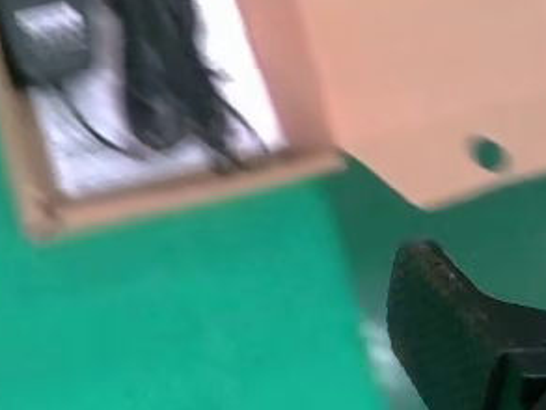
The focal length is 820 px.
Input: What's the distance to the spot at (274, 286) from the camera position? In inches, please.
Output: I'd estimate 19.2 in.
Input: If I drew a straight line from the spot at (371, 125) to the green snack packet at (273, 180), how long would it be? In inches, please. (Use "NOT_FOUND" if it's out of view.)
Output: NOT_FOUND
